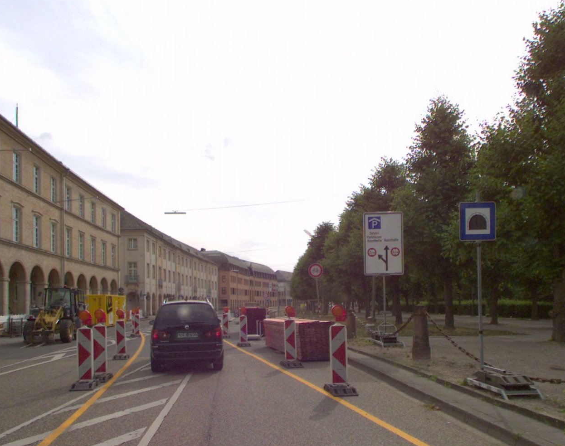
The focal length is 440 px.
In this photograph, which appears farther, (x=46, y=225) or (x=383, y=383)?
(x=46, y=225)

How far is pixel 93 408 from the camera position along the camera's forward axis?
6195 millimetres

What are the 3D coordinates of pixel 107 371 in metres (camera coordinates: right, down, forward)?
(-3.92, 3.23, 9.13)

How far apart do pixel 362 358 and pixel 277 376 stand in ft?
9.57

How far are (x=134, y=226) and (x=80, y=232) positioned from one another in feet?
80.8

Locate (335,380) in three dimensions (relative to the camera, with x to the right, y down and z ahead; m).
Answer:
(0.92, 2.75, 7.52)

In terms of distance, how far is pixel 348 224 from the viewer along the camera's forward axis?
35.2 m

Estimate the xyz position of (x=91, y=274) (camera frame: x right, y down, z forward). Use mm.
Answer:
(-19872, 5263, 43996)

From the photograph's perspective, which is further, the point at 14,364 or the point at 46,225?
the point at 46,225

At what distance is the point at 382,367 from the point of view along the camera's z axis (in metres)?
9.17

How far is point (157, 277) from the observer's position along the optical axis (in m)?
71.7

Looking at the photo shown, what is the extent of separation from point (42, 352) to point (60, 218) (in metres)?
25.5

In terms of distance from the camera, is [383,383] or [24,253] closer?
[383,383]

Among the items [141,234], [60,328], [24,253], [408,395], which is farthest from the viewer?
[141,234]

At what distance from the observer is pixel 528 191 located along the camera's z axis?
14.0m

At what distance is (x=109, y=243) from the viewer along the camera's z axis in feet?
164

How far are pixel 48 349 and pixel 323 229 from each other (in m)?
43.4

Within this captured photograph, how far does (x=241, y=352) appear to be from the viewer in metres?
14.2

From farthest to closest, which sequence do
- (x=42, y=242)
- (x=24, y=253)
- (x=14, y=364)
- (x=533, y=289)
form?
(x=533, y=289)
(x=42, y=242)
(x=24, y=253)
(x=14, y=364)

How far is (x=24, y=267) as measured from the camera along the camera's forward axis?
30.8 m

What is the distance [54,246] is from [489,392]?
125ft

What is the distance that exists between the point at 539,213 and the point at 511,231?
0.94 meters

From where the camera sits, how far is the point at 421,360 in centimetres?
934
